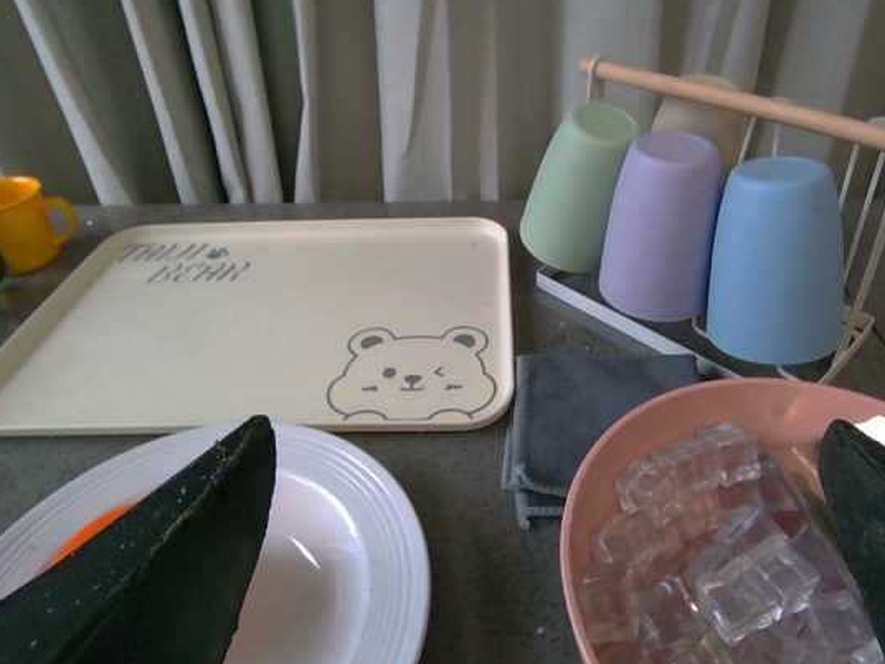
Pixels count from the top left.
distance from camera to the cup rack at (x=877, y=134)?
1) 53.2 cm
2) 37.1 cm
2)
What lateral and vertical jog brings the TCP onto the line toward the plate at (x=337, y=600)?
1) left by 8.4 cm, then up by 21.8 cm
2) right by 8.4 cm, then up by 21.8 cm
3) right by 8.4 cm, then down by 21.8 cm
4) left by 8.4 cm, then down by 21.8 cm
4)
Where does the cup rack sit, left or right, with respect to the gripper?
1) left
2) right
2)
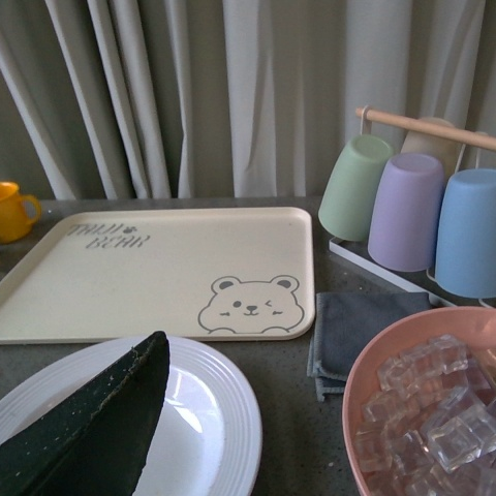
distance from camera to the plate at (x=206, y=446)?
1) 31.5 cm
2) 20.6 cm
1)
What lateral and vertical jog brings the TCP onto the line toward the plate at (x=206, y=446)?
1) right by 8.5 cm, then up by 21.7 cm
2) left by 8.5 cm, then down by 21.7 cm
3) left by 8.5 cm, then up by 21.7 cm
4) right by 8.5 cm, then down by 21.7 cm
2)
